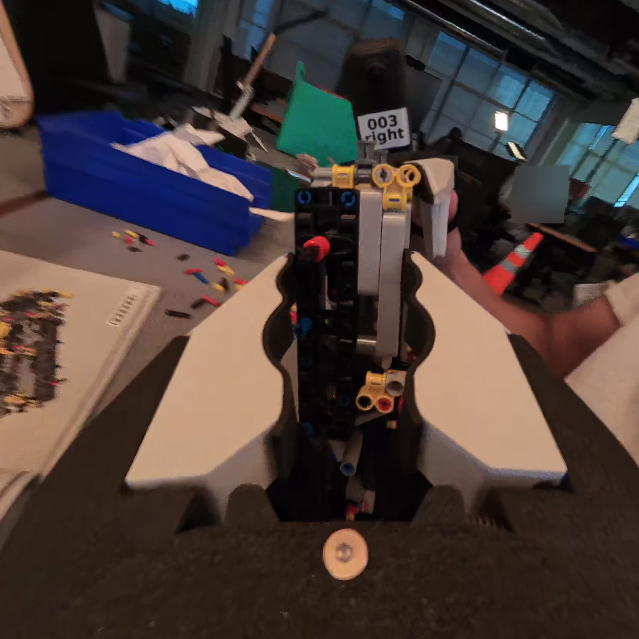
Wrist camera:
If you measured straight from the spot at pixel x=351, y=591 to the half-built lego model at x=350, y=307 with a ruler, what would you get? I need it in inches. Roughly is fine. ~4 in
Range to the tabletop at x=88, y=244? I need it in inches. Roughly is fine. Estimated at 19 in.
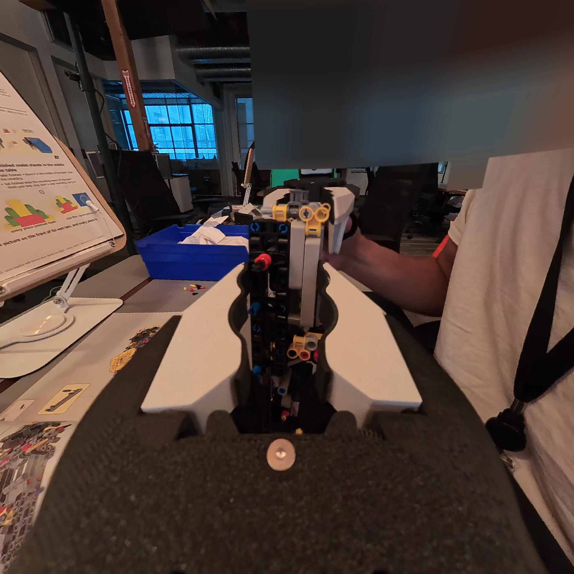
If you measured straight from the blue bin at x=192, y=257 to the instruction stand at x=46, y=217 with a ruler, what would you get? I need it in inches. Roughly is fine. ~10 in
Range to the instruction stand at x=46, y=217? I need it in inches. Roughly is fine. Estimated at 15 in.
